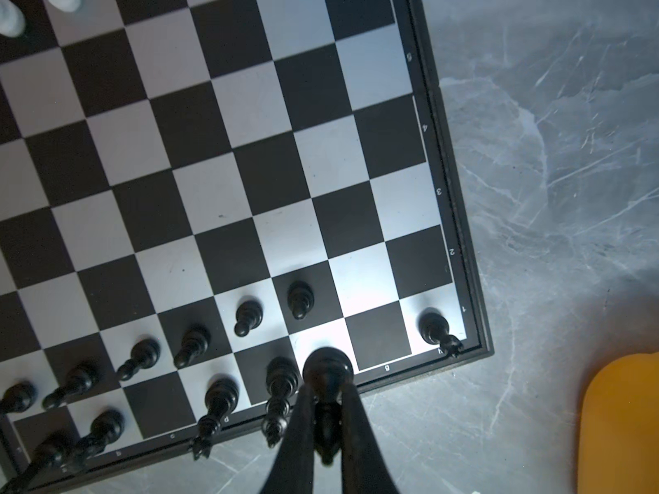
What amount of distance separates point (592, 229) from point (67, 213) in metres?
0.336

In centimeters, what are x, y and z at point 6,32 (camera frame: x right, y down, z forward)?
(-16.8, -10.4, 14.0)

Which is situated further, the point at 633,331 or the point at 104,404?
the point at 633,331

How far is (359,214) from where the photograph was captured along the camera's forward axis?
0.165 metres

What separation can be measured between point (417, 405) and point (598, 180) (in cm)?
19.5

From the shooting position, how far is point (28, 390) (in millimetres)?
167

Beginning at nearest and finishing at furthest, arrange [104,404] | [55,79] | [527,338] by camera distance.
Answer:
[55,79] → [104,404] → [527,338]

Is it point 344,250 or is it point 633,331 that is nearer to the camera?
point 344,250

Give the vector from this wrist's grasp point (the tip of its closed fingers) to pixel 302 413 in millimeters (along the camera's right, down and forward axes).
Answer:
(-7, -6, -16)

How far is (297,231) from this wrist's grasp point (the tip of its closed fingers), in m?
0.092

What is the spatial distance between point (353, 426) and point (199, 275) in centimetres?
12.7

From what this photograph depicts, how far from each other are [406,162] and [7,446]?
0.296 meters

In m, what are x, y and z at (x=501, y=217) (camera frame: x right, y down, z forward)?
(0.119, -0.019, 0.191)

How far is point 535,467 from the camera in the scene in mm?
218

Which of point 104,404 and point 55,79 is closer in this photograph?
point 55,79

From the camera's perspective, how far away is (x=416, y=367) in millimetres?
180

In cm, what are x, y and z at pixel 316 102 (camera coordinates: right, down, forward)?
(-0.8, -7.7, 15.6)

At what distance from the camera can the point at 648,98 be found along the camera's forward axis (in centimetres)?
18.6

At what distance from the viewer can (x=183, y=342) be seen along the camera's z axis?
164 millimetres

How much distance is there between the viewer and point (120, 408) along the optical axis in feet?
0.570

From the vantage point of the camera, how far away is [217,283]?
0.166m

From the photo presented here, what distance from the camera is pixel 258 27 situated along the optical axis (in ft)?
0.489

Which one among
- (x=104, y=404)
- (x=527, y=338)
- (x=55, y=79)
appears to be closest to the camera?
(x=55, y=79)

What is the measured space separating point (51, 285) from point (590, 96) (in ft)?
1.171

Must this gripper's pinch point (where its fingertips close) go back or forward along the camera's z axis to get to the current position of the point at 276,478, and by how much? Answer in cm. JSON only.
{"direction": "back", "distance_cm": 3.5}

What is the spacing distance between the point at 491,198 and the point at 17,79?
0.939ft

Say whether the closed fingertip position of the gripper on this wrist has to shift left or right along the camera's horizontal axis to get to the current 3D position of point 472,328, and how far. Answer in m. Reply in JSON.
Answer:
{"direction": "right", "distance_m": 0.093}
